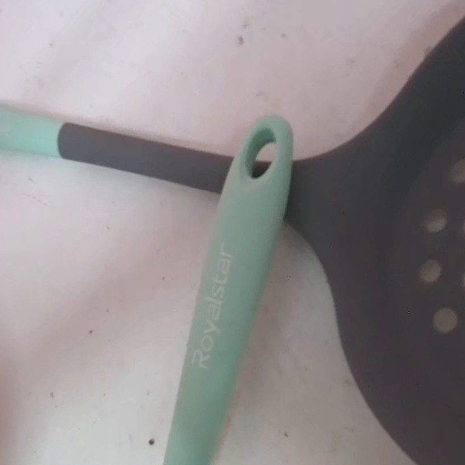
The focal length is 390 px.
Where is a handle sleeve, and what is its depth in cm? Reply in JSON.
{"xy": [226, 301], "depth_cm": 11.7}
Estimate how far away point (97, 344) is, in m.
0.175
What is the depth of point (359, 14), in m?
0.129
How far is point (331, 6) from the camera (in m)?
0.134
